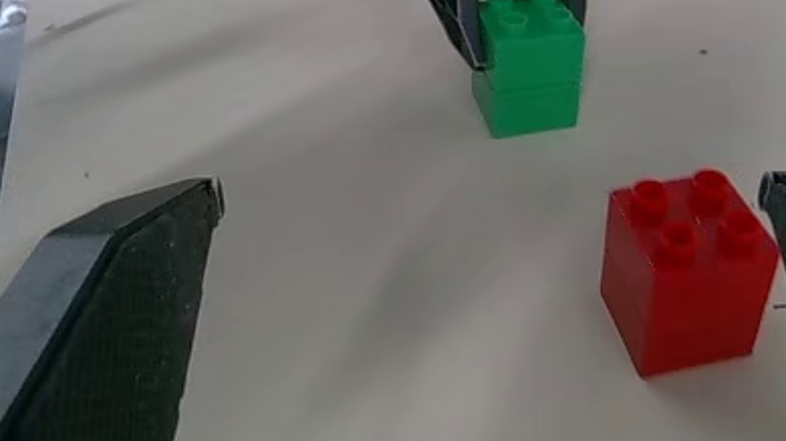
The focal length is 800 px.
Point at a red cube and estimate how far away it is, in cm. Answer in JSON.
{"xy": [692, 258], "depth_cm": 17.4}
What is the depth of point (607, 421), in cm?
18.7
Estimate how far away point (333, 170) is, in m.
0.266
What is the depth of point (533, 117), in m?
0.271
